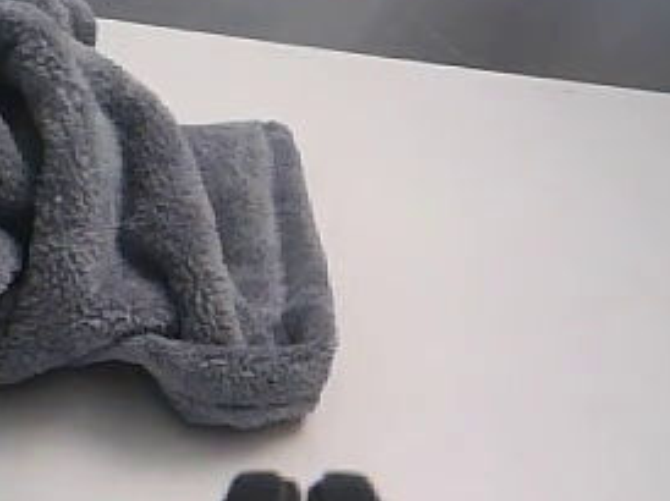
**which one closer to camera, the surface at (490, 343) or the surface at (277, 116)?**
the surface at (490, 343)

**In this photo, does the surface at (30, 91) lie less than 900 mm from the point the shot was taken from? Reply YES or NO.**
YES

**how far away is the surface at (319, 32) from the camera in this shot**
about 1149 mm

